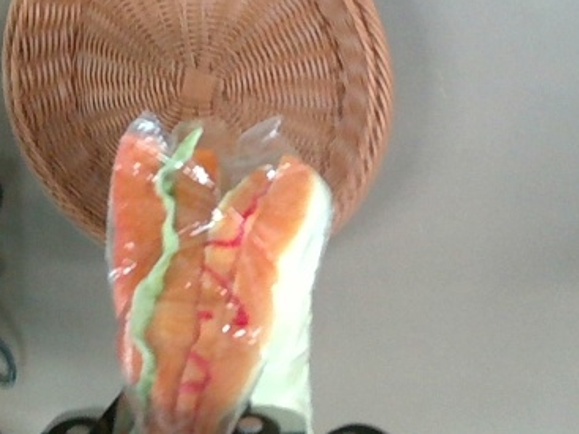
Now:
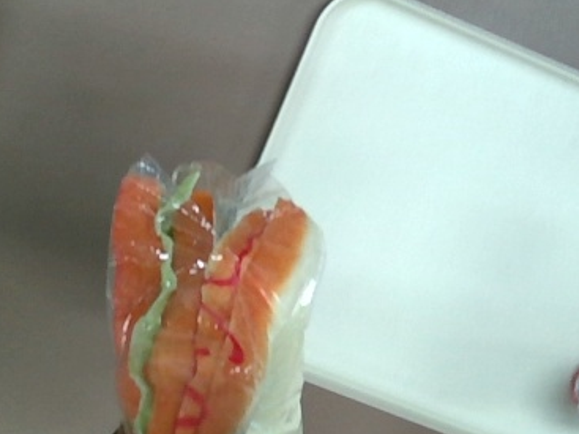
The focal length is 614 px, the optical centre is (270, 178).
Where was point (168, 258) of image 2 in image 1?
moved
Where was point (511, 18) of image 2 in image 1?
out of view
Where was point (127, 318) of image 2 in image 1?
moved
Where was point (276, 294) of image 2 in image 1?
moved
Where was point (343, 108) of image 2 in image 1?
out of view
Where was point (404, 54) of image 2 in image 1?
out of view
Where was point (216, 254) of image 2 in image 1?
moved
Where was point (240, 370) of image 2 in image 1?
moved
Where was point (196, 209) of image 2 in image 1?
moved
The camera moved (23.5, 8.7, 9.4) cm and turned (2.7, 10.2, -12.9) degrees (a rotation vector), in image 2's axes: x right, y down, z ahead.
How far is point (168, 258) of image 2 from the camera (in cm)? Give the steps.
Same point in image 1: it moved, so can't triangulate
Depth by eye ~ 14.4 cm
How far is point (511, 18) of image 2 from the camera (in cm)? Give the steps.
Same point in image 1: out of view, so can't triangulate
Depth by eye ~ 37.7 cm
